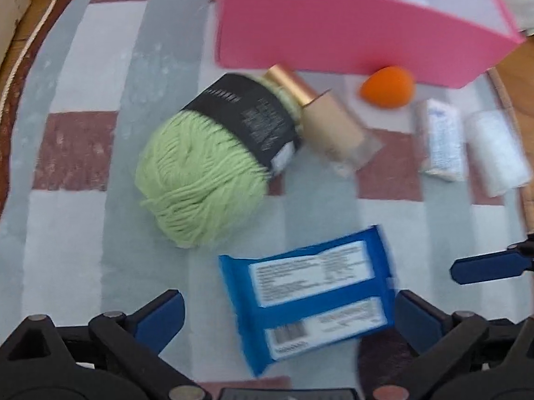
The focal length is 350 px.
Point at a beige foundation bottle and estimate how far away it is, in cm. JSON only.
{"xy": [330, 122], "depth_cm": 25.7}
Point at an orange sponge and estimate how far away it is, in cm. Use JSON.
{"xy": [387, 84], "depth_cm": 28.7}
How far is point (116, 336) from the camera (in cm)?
7.8
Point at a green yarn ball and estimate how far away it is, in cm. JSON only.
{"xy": [200, 172], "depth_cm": 18.4}
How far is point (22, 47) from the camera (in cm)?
23.7
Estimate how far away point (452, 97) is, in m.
0.349
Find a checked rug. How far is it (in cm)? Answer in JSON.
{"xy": [74, 186], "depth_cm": 22.6}
